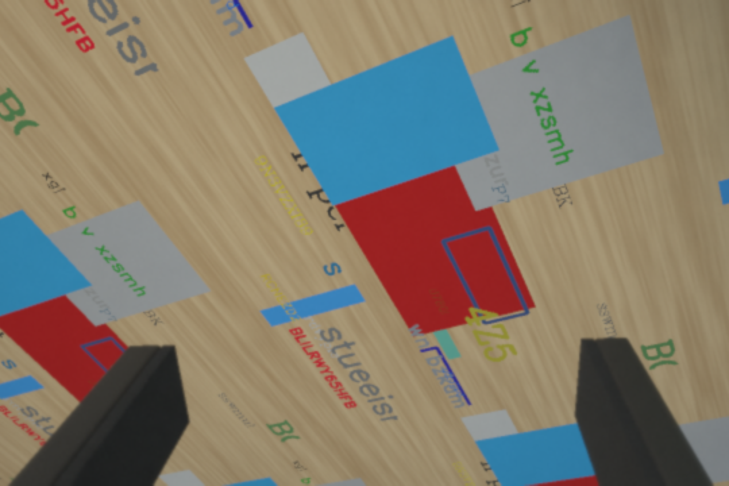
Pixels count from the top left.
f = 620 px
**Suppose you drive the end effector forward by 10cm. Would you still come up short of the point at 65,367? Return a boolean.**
True

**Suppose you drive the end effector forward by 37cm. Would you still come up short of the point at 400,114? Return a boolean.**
False

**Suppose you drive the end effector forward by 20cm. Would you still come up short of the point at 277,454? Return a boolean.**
True

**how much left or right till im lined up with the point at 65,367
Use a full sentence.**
The side-to-side move that centers the gripper on the point at 65,367 is 22.0cm to the left.

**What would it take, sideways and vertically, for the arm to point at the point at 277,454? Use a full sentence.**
In its own frame, the gripper should go toward the point at 277,454 by 9.5cm to the left and 22.3cm down.

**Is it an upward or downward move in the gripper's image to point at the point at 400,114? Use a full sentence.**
To face the point at 400,114 head-on, the arm should shift in its camera frame up.

